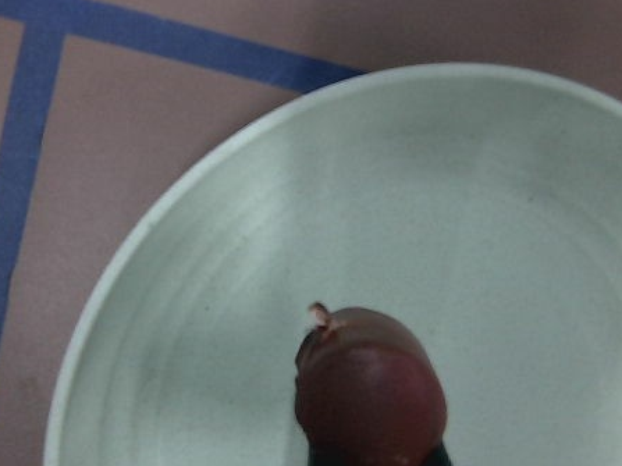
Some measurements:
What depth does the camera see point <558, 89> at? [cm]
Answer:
Around 15.5 cm.
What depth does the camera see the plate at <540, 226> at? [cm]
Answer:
Around 18.2 cm.
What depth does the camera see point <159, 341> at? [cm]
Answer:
Around 16.5 cm.
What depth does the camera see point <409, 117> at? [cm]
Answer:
Around 16.1 cm.
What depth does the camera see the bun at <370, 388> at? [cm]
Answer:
Around 13.8 cm.
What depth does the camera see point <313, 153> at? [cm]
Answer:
Around 16.0 cm.
